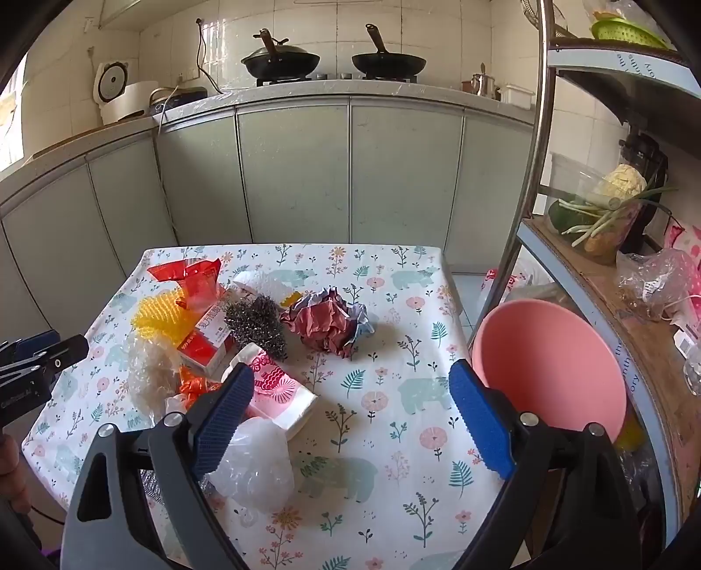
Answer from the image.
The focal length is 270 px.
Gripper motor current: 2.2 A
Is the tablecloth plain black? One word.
No
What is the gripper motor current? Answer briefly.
2.2 A
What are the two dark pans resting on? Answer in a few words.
The stove on the counter
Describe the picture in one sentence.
Two robot arms with blue-padded grippers face a kitchen table with a patterned cloth and a pile of crumpled packaging, with a pink bin and a shelf on the right.
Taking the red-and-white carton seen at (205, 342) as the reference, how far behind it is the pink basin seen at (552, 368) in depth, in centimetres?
7.4 centimetres
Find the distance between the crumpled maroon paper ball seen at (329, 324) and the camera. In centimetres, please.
23.4 centimetres
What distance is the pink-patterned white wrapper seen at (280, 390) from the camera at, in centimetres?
19.6 centimetres
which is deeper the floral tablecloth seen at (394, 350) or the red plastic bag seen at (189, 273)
the floral tablecloth
